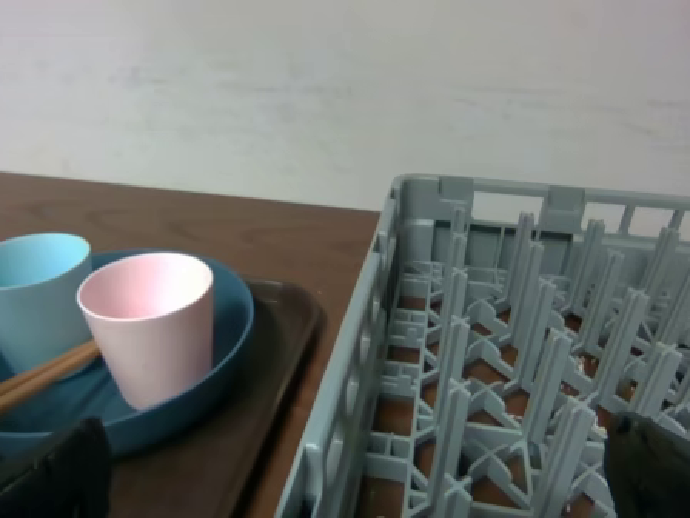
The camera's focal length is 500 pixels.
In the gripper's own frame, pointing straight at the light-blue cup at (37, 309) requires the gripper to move down.
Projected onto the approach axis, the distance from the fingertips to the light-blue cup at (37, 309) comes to 19 centimeters.
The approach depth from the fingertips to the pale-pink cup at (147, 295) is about 22 centimeters.
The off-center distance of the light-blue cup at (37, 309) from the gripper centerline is 19 centimeters to the left.
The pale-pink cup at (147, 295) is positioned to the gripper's left.
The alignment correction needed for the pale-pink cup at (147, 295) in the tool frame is 13 centimeters to the left and 8 centimeters down.
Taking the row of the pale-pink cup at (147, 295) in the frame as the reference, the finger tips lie below it.
